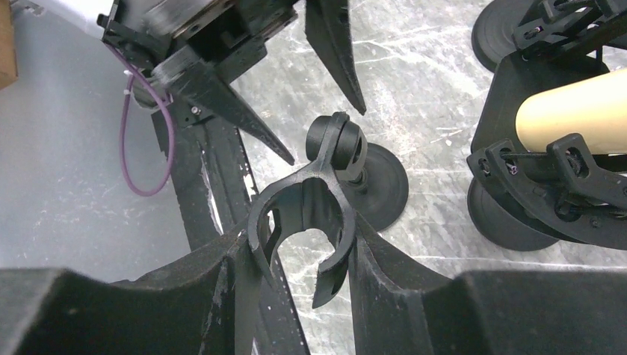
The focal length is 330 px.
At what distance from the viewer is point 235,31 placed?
0.195 metres

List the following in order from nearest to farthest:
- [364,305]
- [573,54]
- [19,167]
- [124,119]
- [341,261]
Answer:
[364,305] → [341,261] → [573,54] → [124,119] → [19,167]

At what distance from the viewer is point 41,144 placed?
1.831 feet

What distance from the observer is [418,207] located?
39.7 cm

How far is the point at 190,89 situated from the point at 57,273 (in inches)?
6.00

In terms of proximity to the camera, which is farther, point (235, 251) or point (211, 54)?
point (211, 54)

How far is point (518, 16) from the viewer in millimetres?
382

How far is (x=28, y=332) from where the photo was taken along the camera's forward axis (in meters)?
0.031

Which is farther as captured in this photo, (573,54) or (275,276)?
(275,276)

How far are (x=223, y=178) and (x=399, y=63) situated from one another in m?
0.289

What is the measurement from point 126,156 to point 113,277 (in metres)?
0.184

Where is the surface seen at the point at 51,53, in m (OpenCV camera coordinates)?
(-0.470, -0.222, 0.582)

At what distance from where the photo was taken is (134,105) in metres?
0.519

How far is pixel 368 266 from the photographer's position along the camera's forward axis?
8.2 cm

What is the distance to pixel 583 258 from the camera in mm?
347

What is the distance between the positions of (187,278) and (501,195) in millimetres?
136

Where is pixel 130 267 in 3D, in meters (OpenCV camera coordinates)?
(-0.271, 0.134, 0.481)

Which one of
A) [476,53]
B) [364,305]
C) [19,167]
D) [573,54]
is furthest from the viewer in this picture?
[19,167]

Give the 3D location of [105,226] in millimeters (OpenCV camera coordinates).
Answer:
(-320, 75, 502)

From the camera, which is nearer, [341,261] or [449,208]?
[341,261]

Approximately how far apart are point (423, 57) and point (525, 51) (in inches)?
11.27

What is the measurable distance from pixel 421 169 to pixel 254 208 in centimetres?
32.4

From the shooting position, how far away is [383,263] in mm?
84
